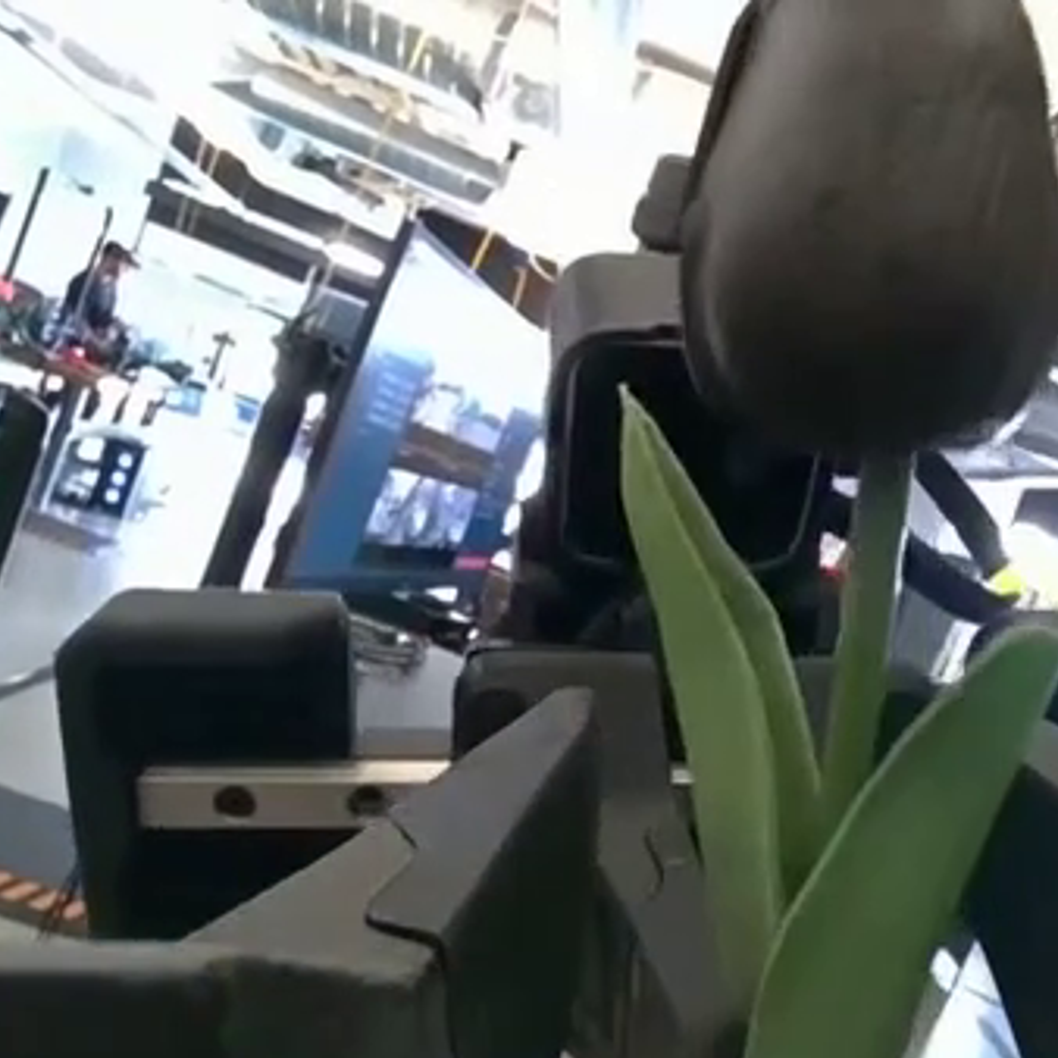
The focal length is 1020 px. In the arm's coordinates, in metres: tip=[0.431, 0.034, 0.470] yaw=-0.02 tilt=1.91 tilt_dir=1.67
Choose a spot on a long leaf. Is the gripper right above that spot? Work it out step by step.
Long leaf: pixel (884, 893)
Spot straight below the gripper: (678, 995)
Error right in the picture ~ 0.009 m
Error up in the picture ~ -0.027 m, after correcting for the viewing angle (in raw pixels, the point is above the landing spot)
Picture right, in the arm's axes = (cos(yaw), sin(yaw)) = (cos(-0.02), sin(-0.02)) = (1.000, -0.020)
Picture up, in the arm's axes = (-sin(yaw), cos(yaw)) = (0.020, 1.000)
Move = error right * picture right + error up * picture up = 0.009 * (1.000, -0.020) + (-0.027) * (0.020, 1.000) = (0.008, -0.027) m
New position = tip + move = (0.431, 0.034) + (0.008, -0.027) = (0.439, 0.007) m
Length of the move = sqrt(0.008**2 + (-0.027)**2) = 0.028 m
Lined up (within 0.02 m)? 0.028 >= 0.02, so no
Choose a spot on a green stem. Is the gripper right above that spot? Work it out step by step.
Green stem: pixel (874, 536)
Spot straight below the gripper: (678, 995)
Error right in the picture ~ -0.001 m
Error up in the picture ~ -0.026 m, after correcting for the viewing angle (in raw pixels, the point is above the landing spot)
Picture right, in the arm's axes = (cos(yaw), sin(yaw)) = (cos(-0.02), sin(-0.02)) = (1.000, -0.020)
Picture up, in the arm's axes = (-sin(yaw), cos(yaw)) = (0.020, 1.000)
Move = error right * picture right + error up * picture up = -0.001 * (1.000, -0.020) + (-0.026) * (0.020, 1.000) = (-0.002, -0.026) m
New position = tip + move = (0.431, 0.034) + (-0.002, -0.026) = (0.429, 0.008) m
Length of the move = sqrt((-0.002)**2 + (-0.026)**2) = 0.026 m
Lined up (within 0.02 m)? 0.026 >= 0.02, so no
